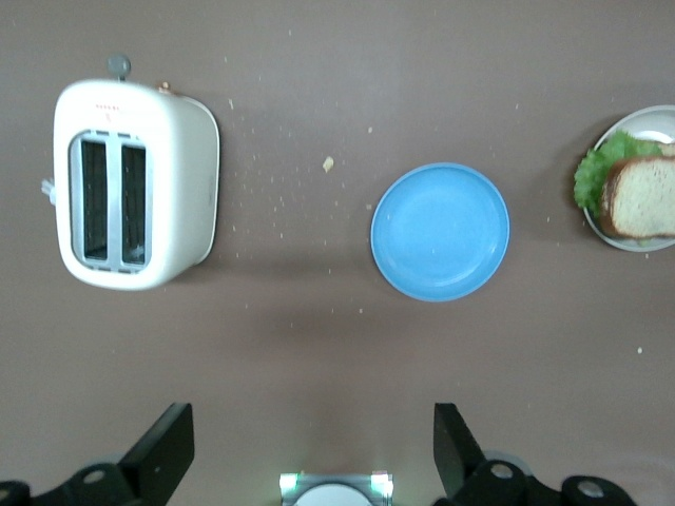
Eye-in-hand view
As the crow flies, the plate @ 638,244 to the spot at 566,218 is 11.1 cm.
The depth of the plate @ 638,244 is 59.8 cm.
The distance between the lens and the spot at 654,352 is 65.2 cm.
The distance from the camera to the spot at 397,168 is 58.3 cm.
